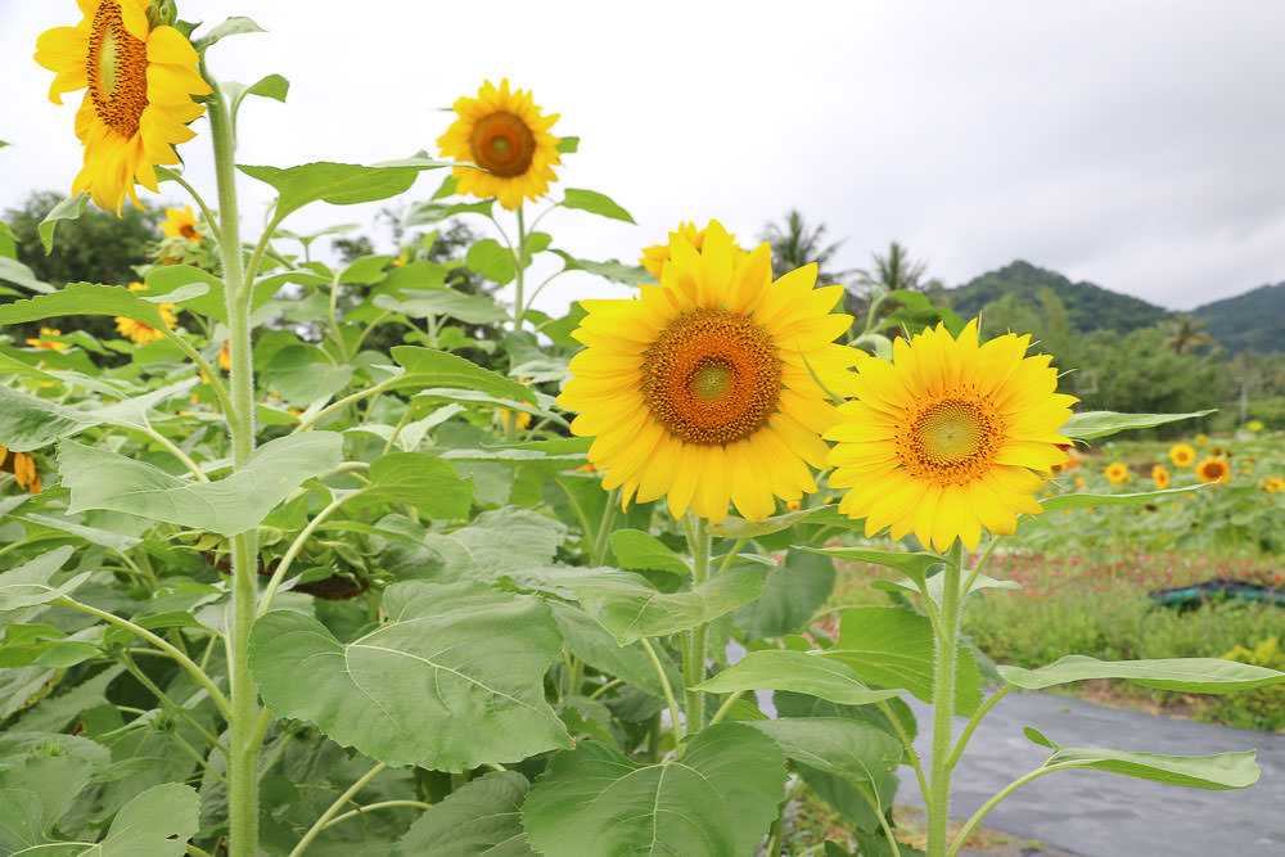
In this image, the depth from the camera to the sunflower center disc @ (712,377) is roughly 72cm.
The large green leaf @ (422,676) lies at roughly 66cm from the camera.
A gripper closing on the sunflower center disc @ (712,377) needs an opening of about 9cm.
